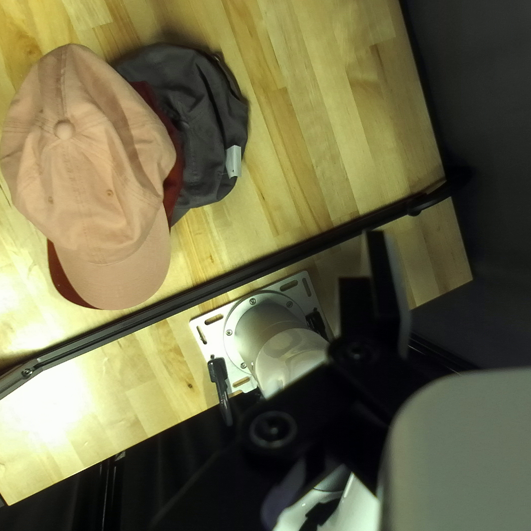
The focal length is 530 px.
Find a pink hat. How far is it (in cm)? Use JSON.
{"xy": [86, 142], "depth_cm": 52.2}
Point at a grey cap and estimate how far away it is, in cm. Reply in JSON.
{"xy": [186, 74], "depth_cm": 61.3}
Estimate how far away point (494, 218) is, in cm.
76.0
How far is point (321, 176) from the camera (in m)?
0.748
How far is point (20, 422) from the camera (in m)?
0.679
